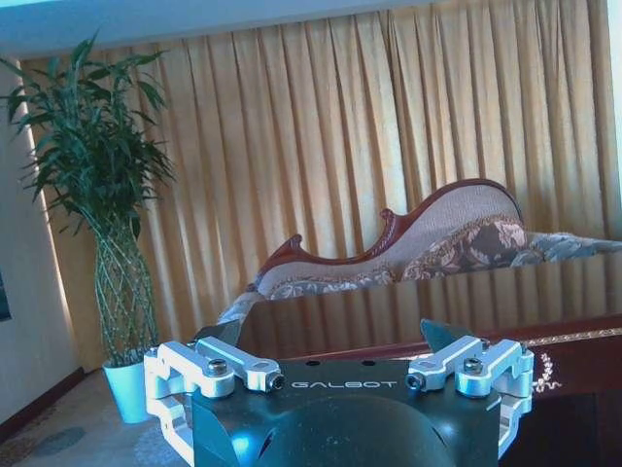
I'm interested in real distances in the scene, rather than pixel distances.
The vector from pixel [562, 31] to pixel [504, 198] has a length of 1.52m.
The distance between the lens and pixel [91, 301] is 2.82m.
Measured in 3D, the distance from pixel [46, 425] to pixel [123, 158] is 1.66m.
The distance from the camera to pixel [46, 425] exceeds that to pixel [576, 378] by 1.54m.
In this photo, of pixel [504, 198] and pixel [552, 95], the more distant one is pixel [552, 95].
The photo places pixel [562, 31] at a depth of 2.77m.
